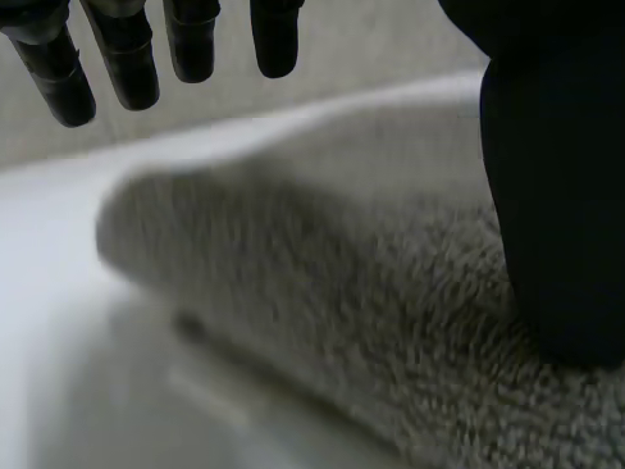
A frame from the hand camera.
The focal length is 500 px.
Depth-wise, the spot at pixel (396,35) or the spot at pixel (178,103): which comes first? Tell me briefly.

The closer one is the spot at pixel (178,103).

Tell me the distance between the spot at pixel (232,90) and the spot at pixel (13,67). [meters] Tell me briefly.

I'd say 0.272 meters.

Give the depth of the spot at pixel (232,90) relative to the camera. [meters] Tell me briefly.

The camera is 0.719 meters from the spot at pixel (232,90).

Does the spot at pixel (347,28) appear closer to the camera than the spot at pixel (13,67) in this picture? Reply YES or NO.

NO.

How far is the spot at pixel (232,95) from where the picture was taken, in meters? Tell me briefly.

Around 0.721 meters.

